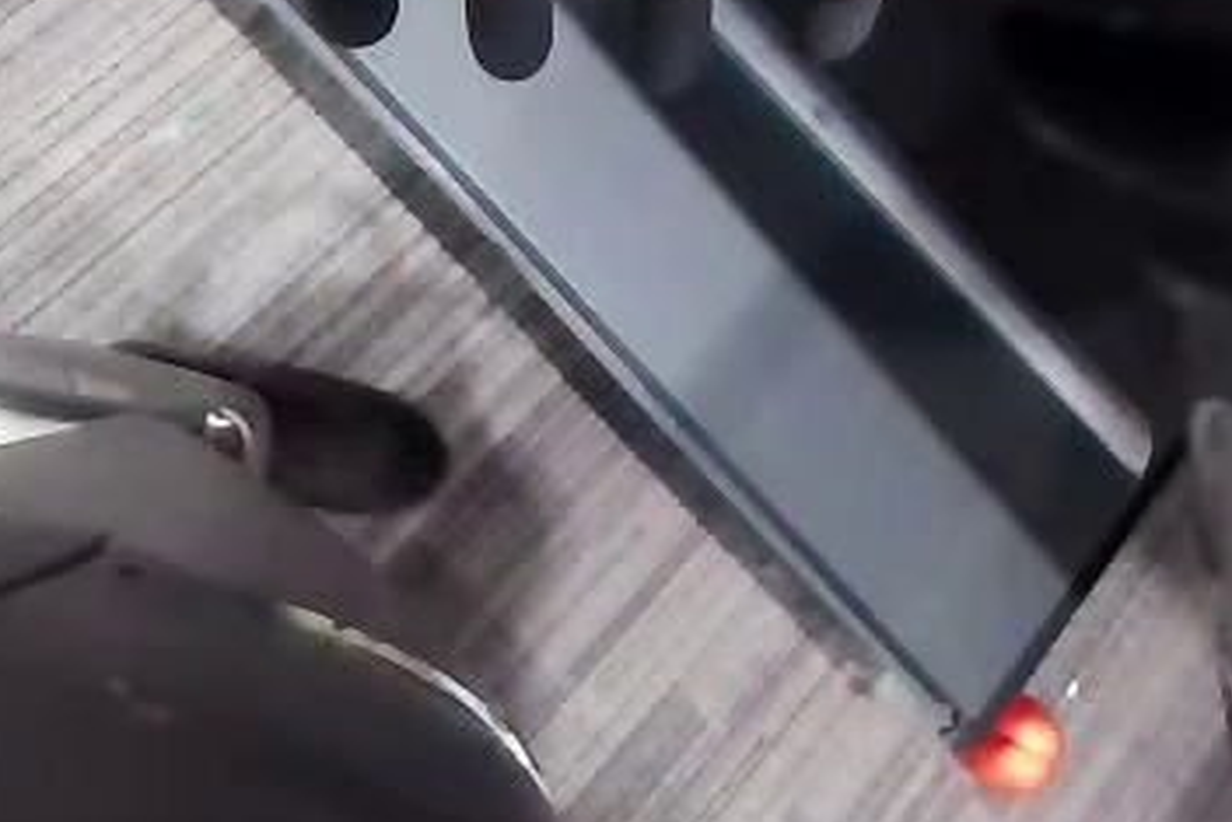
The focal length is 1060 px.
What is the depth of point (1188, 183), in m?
0.074
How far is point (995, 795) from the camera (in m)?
0.692
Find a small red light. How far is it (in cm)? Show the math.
Location: (1020, 757)
Edge pixels: (988, 786), (1052, 717)
Span in the image = √((1052 − 988)² + (786 − 717)²) = 94 px
Real span ≈ 5.8 cm
Distance from the camera = focal length × real span ÷ span in the image = 1060 × 5.8 ÷ 94 = 65.4 cm
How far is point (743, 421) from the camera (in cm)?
49.9
